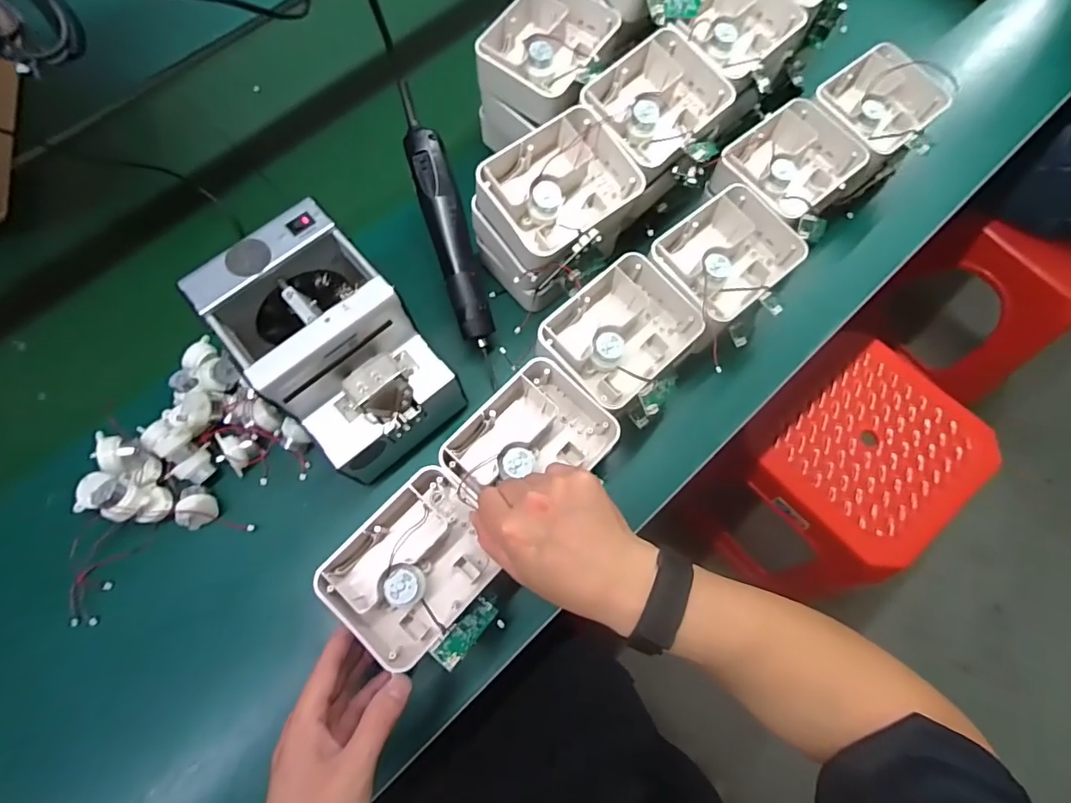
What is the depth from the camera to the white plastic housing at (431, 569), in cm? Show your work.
Opposite edges: (340, 621), (468, 496)
Actual size parallel to the image plane ≈ 14.1 cm
Size in pixels = √((468 − 340)² + (621 − 496)²) = 179 px
Focal length ≈ 510 px
Depth = focal length × actual size ÷ size in pixels = 510 × 14.1 ÷ 179 = 40.2 cm
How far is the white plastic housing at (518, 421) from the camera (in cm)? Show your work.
Opposite edges: (472, 484), (575, 383)
Actual size parallel to the image plane ≈ 12.3 cm
Size in pixels = √((575 − 472)² + (484 − 383)²) = 144 px
Depth = focal length × actual size ÷ size in pixels = 510 × 12.3 ÷ 144 = 43.6 cm
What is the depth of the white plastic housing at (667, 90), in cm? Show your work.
Opposite edges: (614, 130), (700, 50)
Actual size parallel to the image plane ≈ 11.3 cm
Size in pixels = √((700 − 614)² + (130 − 50)²) = 117 px
Depth = focal length × actual size ÷ size in pixels = 510 × 11.3 ÷ 117 = 49.3 cm
